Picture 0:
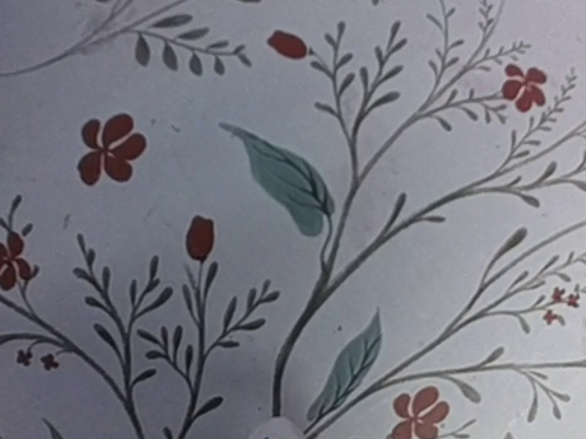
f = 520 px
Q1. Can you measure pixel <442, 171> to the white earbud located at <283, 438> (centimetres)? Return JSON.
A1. {"estimate_cm": 7.3}

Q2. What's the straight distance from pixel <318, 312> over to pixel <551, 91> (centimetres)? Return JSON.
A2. {"estimate_cm": 8.4}

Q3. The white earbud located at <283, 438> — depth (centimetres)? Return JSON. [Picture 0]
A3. {"estimate_cm": 11.1}

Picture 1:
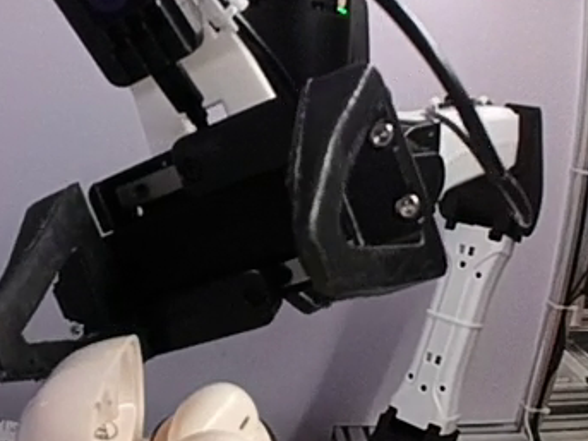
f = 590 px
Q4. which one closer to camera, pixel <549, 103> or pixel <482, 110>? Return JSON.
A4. {"estimate": "pixel <482, 110>"}

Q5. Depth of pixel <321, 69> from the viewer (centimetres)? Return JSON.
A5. {"estimate_cm": 25.1}

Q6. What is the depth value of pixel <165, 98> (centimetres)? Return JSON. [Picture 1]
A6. {"estimate_cm": 19.7}

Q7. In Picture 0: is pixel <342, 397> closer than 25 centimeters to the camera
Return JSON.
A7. {"estimate": true}

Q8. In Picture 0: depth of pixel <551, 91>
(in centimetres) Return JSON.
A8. {"estimate_cm": 12.3}

